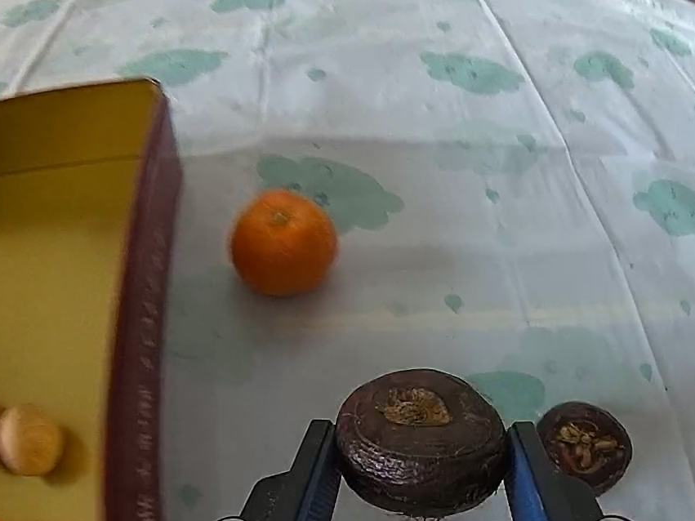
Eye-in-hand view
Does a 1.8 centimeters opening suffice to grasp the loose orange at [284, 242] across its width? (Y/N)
N.
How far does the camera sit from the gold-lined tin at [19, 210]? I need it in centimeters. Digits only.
18.2
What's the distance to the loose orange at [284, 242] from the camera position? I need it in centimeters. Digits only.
17.0
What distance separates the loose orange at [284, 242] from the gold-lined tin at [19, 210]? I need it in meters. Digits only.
0.149
